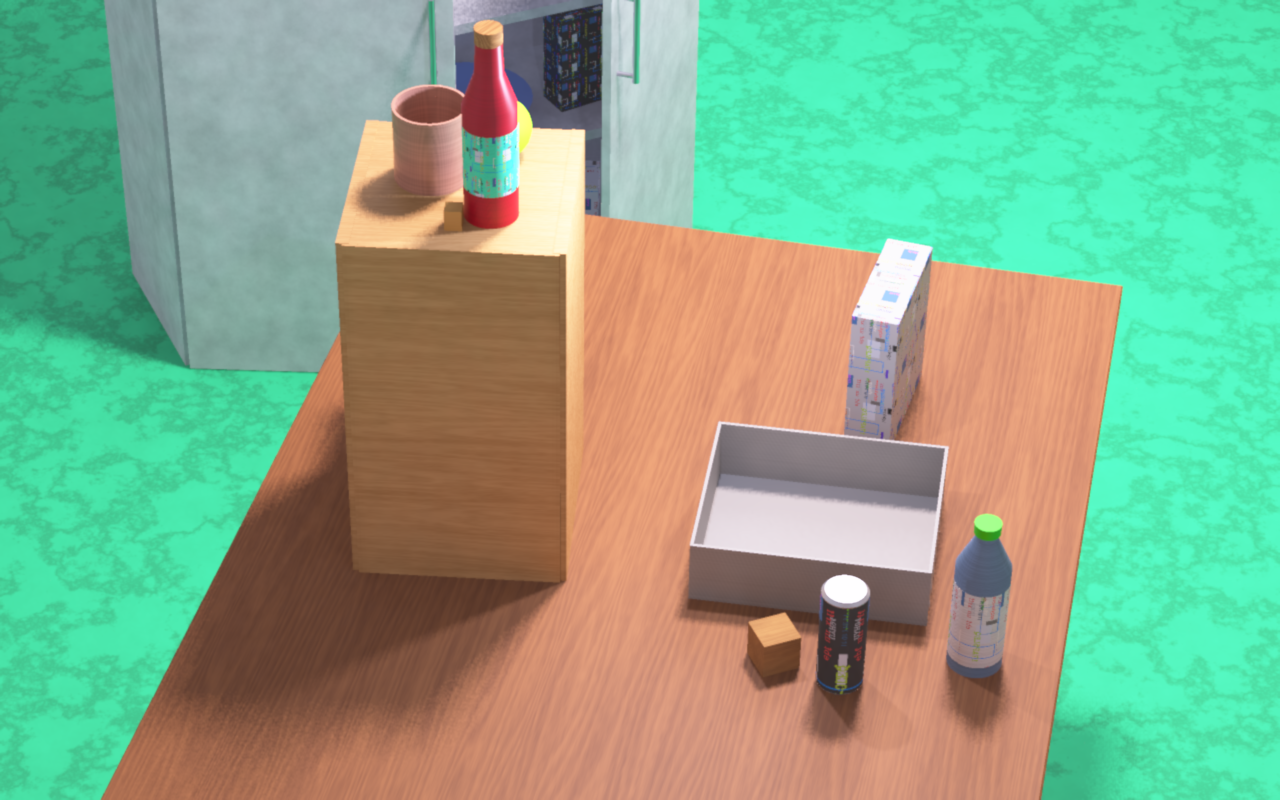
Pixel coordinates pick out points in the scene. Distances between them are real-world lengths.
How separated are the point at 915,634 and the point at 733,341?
0.592 m

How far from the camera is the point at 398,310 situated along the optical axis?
10.818 ft

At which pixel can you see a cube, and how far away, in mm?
[774, 644], 3367 mm

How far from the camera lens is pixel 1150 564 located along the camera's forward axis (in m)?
4.631

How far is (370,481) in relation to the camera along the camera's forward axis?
3.442 m

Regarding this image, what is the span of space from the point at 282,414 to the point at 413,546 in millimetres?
1445

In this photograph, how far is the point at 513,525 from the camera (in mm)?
3468

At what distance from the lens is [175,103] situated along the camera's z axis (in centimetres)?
468.7

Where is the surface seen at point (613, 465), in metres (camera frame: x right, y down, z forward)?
(-0.032, 0.079, 3.690)

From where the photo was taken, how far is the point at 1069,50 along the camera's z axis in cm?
585.1

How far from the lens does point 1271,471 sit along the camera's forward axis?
481.8 centimetres

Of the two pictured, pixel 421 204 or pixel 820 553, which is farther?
pixel 820 553

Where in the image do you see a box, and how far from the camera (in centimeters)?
(888, 341), 361.6 centimeters

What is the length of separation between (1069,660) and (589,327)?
39.17 inches

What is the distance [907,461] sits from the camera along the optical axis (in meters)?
3.619

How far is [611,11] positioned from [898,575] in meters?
1.402

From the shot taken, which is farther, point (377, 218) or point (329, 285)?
point (329, 285)

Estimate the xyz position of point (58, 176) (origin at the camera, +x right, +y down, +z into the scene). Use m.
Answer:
(-1.037, -0.399, 5.448)

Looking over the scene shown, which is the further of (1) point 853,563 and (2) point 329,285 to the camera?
(2) point 329,285
